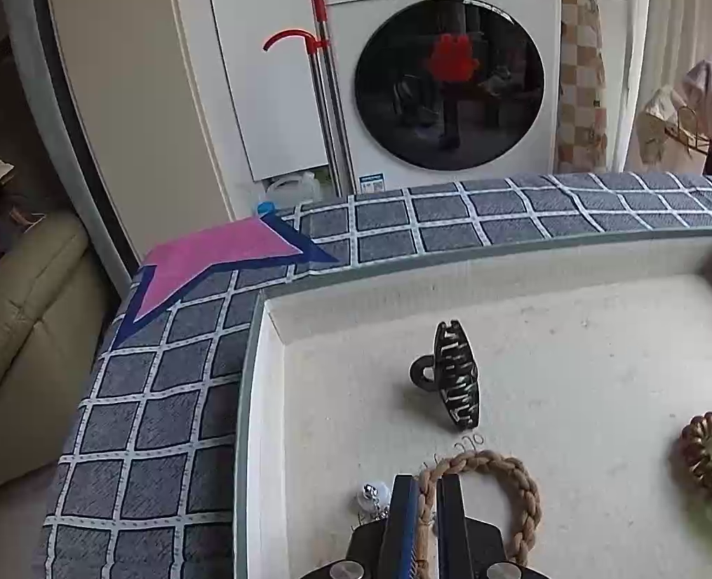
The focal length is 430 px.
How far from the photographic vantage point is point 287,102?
3.466ft

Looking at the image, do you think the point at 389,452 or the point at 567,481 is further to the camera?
the point at 389,452

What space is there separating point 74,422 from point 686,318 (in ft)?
1.189

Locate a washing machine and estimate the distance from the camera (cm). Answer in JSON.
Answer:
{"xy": [447, 73], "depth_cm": 99.1}

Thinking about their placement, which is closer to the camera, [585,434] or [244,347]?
[585,434]

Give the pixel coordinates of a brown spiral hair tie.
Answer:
(703, 459)

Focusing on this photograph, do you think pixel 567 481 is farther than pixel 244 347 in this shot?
No

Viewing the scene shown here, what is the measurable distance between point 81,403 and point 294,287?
0.523ft

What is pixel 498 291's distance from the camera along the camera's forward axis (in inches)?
8.46

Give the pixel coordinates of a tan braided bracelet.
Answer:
(513, 494)

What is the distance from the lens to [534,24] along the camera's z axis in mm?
916

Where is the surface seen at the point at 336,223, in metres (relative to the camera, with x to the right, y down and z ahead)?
(-0.015, -0.049, 0.319)

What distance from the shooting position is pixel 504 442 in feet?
0.505

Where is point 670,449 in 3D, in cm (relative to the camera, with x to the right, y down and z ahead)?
(12.7, 6.0, 13.2)

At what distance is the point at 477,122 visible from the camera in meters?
1.073

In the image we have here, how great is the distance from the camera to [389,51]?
3.152ft

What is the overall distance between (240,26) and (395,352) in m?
1.052

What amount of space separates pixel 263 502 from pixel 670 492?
15.5cm

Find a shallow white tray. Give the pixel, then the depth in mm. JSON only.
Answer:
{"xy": [636, 262], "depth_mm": 209}

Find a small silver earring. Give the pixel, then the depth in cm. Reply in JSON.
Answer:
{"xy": [371, 497], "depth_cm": 14.4}

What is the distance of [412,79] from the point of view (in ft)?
3.288

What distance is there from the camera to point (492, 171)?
116.3 cm
